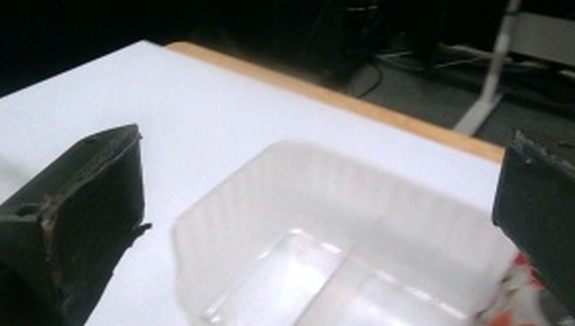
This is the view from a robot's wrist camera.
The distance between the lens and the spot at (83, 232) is 7 cm.
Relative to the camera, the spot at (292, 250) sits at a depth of 37 cm.
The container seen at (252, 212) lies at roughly 34 cm from the camera.
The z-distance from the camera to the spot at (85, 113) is 55 cm.
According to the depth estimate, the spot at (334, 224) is 36 cm from the camera.
